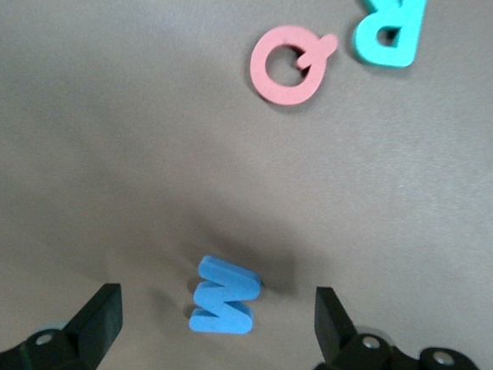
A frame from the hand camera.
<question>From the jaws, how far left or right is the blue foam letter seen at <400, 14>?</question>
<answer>Right 7.6 cm</answer>
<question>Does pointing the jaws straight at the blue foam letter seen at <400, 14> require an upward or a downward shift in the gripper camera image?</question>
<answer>Up</answer>
